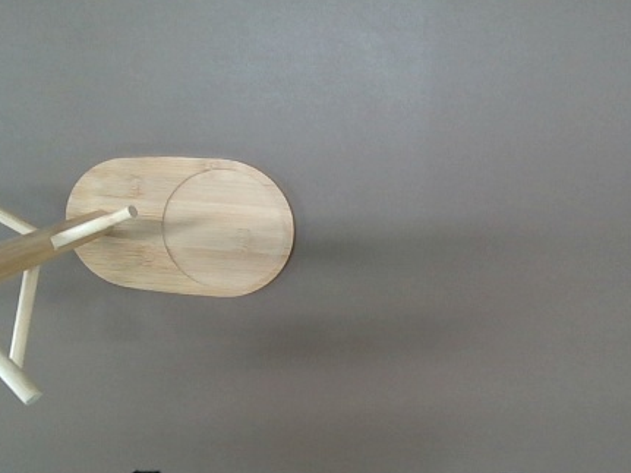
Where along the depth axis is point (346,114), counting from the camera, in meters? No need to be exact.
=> It's 0.55 meters away.
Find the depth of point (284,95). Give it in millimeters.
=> Approximately 549 millimeters.
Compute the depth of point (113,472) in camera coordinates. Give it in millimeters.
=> Estimated at 634 millimeters.
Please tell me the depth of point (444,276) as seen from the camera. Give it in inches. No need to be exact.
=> About 22 inches.
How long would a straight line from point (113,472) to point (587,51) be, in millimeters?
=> Looks like 658 millimeters.
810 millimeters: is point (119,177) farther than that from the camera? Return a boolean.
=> false
